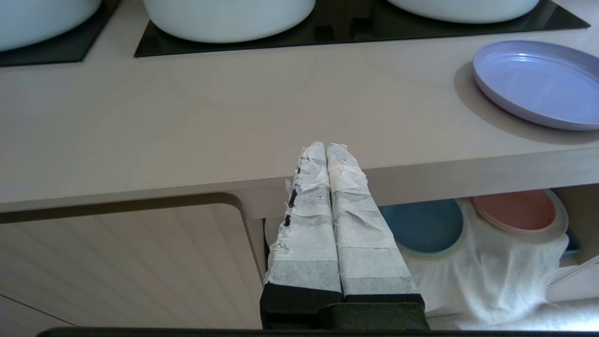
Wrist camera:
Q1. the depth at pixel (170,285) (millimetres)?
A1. ~541mm

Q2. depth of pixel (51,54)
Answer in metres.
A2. ~0.513m

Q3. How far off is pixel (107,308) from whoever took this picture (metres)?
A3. ~0.598m

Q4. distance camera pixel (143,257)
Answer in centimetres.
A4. ~45.1cm

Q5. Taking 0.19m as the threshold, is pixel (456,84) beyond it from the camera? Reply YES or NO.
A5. YES

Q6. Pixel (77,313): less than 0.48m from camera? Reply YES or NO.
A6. NO

